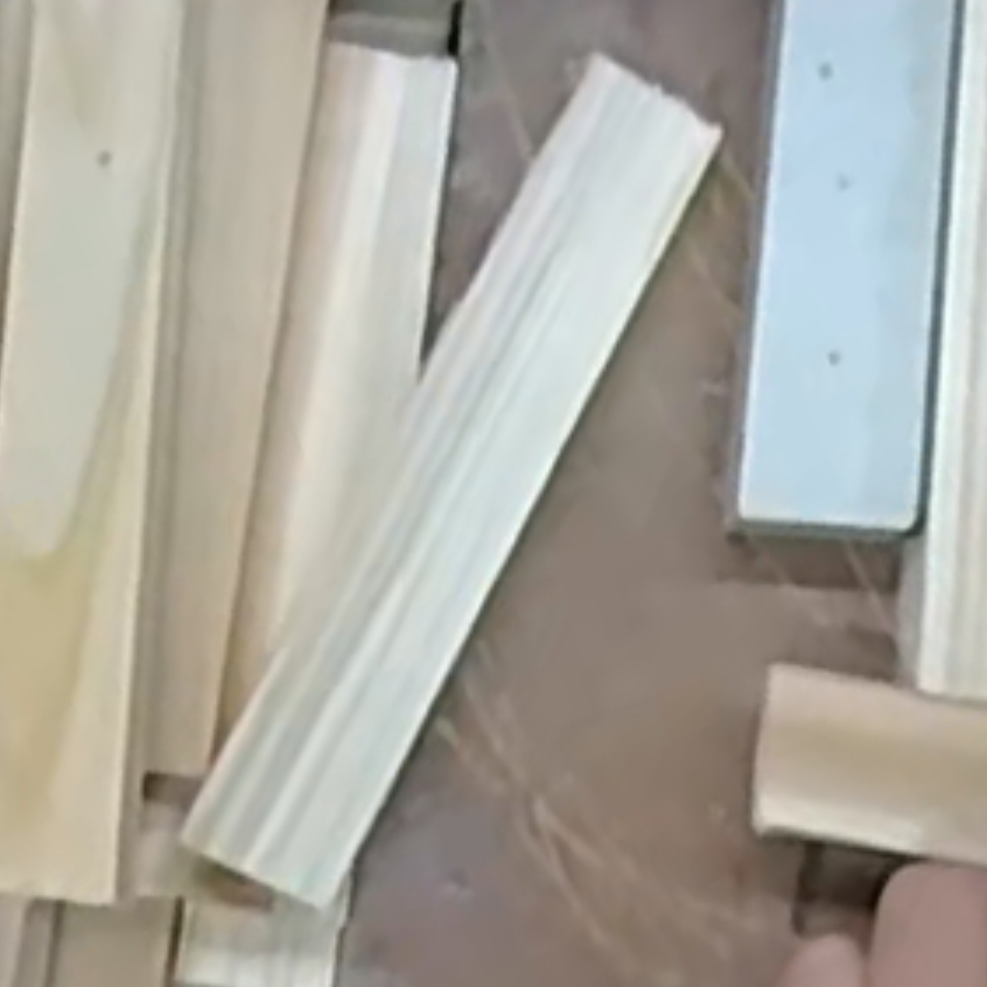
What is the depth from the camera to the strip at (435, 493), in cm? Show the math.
Edge pixels: (649, 81), (242, 878)
True size across the view ≈ 15.7 cm
Size in the image = √((649 - 242)² + (878 - 81)²) = 895 px
Focal length ≈ 1960 px
Depth = focal length × true size / size in the image = 1960 × 15.7 / 895 = 34.4 cm
